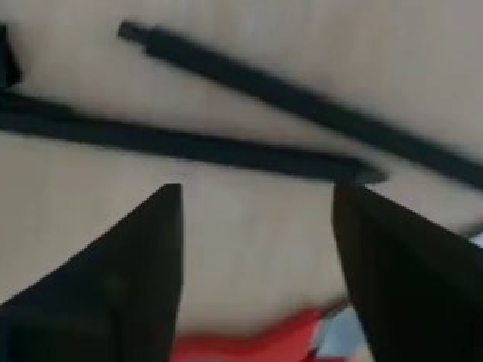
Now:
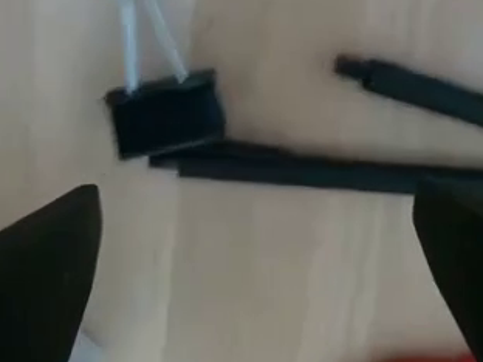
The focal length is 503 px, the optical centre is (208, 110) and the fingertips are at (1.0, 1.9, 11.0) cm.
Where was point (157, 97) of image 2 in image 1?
out of view
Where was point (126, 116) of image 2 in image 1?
out of view
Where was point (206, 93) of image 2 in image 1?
out of view
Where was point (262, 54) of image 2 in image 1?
[57, 14]
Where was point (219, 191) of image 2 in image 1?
[10, 143]
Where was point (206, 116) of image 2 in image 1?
out of view
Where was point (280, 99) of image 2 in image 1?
[72, 59]
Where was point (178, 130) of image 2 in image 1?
out of view
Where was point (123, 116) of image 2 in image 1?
out of view
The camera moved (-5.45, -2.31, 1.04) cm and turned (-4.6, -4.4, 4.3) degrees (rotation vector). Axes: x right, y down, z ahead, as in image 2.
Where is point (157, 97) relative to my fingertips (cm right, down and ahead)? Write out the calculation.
Match in image 1: out of view, so can't triangulate
Depth ≈ 14.4 cm
Right of the camera = (x − centre x) × depth ÷ focal length = (157 − 208) × 14.4 ÷ 503 = -1.5 cm
Down from the camera = (y − centre y) × depth ÷ focal length = (97 − 110) × 14.4 ÷ 503 = -0.4 cm
From the fingertips = (right, down, depth) − fingertips = (-1.5, -0.4, 14.4) − (1.0, 1.9, 11.0) = (-2.5, -2.3, 3.4) cm
Between the fingers? no
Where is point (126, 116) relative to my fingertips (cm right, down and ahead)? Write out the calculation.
Match in image 1: out of view, so can't triangulate
Depth ≈ 14.5 cm
Right of the camera = (x − centre x) × depth ÷ focal length = (126 − 208) × 14.5 ÷ 503 = -2.4 cm
Down from the camera = (y − centre y) × depth ÷ focal length = (116 − 110) × 14.5 ÷ 503 = 0.2 cm
From the fingertips = (right, down, depth) − fingertips = (-2.4, 0.2, 14.5) − (1.0, 1.9, 11.0) = (-3.4, -1.7, 3.5) cm
Between the fingers? no
